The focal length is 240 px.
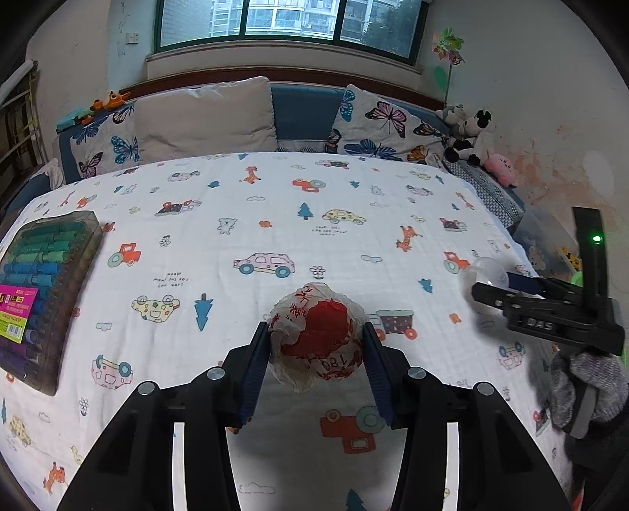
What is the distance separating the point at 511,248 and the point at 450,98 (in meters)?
1.43

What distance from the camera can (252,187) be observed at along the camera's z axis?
0.30 metres

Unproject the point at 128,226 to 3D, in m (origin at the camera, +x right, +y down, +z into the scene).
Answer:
(-0.223, -0.050, 0.226)

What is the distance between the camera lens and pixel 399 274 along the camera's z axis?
227mm

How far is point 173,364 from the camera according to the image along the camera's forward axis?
144 mm

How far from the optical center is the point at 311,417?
0.444ft

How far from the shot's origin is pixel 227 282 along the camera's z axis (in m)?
0.20

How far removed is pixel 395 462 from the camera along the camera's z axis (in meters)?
0.12

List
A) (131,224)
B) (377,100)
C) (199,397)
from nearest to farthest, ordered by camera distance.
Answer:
(199,397)
(131,224)
(377,100)

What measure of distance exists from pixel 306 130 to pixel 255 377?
1.09m

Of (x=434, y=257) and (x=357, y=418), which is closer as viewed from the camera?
(x=357, y=418)

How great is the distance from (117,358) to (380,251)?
10.48 inches

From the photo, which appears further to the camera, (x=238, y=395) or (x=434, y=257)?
(x=434, y=257)

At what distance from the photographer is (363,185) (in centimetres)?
33.8

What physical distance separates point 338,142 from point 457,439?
105.9 centimetres

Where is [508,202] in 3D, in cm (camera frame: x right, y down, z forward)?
(84.4, -28.5, 77.2)

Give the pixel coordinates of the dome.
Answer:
(482,275)

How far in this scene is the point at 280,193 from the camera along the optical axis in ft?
0.96
